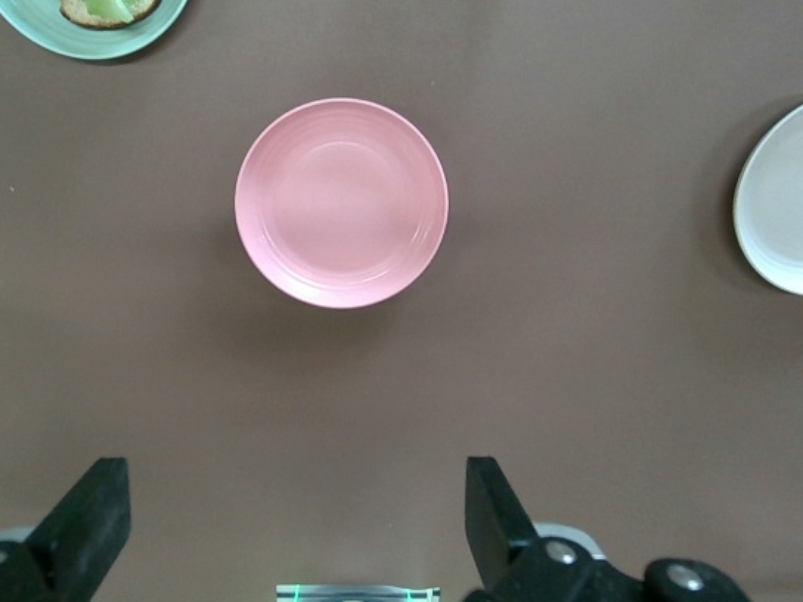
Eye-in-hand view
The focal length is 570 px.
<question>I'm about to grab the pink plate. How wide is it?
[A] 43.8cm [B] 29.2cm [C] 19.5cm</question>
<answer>[C]</answer>
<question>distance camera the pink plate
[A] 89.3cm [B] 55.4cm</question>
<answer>[B]</answer>
